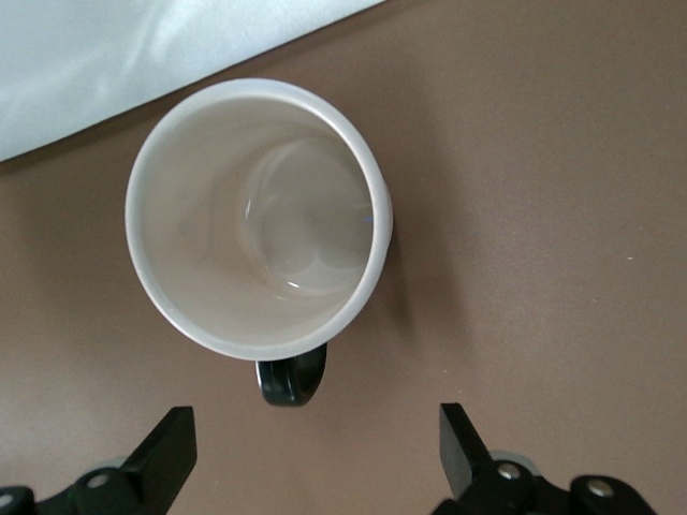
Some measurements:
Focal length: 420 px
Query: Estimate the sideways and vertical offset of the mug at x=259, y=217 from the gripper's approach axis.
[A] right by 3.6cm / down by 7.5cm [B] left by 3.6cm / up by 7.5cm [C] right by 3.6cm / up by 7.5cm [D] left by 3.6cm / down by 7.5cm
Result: B
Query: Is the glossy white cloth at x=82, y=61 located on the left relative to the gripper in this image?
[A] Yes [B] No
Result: A
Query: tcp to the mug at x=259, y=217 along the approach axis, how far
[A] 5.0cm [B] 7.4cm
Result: B
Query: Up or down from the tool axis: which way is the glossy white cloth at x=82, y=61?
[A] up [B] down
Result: A
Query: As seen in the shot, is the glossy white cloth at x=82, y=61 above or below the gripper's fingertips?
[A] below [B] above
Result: B
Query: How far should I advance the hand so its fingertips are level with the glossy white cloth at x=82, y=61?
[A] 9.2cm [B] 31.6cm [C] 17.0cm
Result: A
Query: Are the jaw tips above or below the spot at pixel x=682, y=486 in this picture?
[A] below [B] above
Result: B
